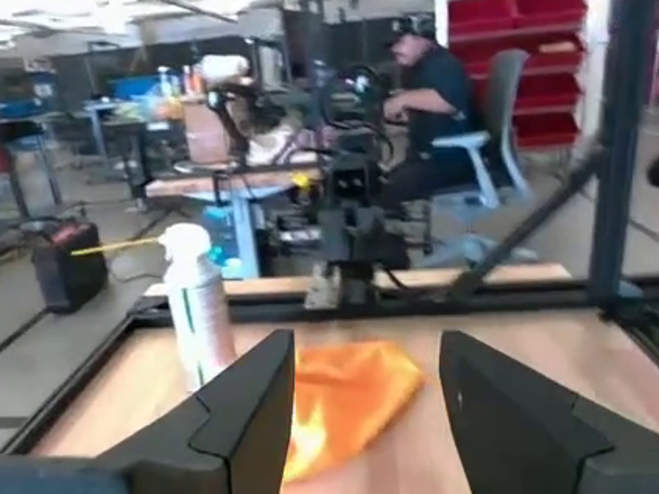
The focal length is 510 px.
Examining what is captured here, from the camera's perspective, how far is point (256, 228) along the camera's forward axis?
2.433 m

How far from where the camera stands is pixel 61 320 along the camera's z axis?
106.95 inches

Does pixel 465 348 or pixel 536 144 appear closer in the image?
pixel 465 348

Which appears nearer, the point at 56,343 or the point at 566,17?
the point at 56,343

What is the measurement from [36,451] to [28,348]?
2222 millimetres

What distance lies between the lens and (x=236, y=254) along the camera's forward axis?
2635 millimetres

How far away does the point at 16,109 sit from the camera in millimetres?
4274

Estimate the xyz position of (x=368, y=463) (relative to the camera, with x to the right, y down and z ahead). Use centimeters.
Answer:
(3.9, 21.7, 49.6)

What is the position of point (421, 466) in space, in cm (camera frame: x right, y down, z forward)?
(9.0, 21.5, 48.5)

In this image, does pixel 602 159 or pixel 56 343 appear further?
pixel 56 343

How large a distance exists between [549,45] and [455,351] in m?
4.952

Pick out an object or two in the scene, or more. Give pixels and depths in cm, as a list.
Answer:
- cloth [345,391]: 57.2 cm

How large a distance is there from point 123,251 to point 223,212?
1.586 meters

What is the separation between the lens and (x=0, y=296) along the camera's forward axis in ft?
10.060

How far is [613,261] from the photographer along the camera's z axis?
71.3 centimetres

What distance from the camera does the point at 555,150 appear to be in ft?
15.192

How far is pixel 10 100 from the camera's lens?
4.216 meters

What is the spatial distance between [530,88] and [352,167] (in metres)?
4.440
